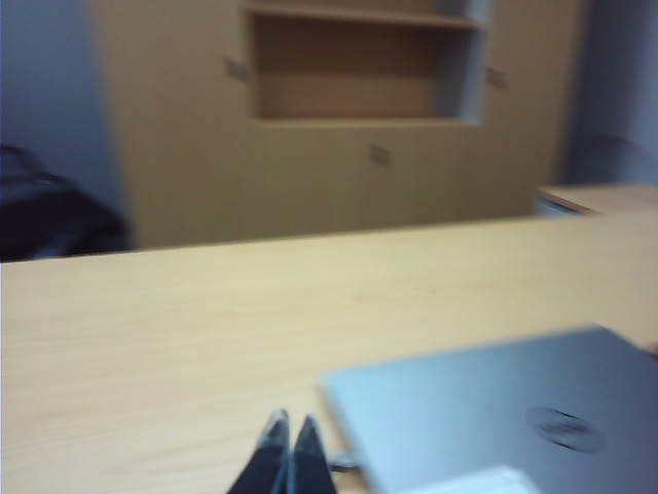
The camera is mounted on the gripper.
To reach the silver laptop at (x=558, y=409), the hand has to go right.
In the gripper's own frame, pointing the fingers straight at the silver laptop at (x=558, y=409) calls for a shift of 18.7 centimetres to the right and 21.9 centimetres down.
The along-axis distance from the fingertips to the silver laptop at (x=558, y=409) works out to 20.7 centimetres.
